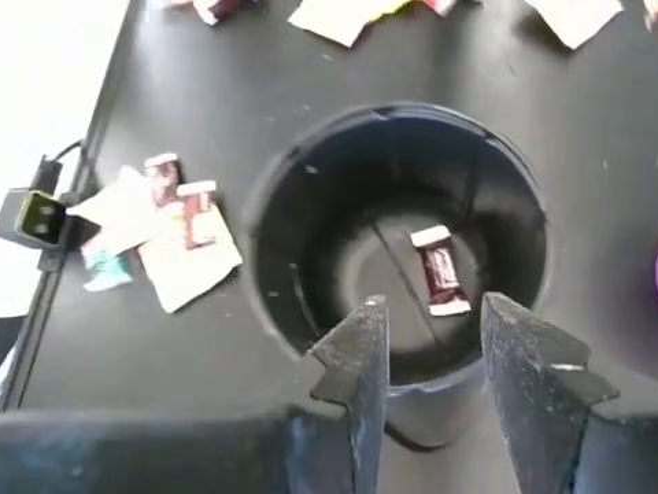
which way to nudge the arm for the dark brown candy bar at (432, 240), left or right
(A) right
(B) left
A
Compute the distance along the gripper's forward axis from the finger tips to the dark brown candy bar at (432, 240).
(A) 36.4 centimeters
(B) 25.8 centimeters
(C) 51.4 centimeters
B
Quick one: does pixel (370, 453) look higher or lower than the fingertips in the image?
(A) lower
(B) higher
A
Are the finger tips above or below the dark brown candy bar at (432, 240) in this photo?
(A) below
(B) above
A
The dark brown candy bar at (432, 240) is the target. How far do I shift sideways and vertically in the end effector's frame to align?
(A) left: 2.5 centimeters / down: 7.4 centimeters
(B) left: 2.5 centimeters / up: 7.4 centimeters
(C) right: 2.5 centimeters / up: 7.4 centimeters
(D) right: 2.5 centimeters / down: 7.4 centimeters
D
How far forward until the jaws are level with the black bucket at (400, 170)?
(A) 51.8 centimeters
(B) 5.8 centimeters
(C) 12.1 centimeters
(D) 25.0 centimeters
D
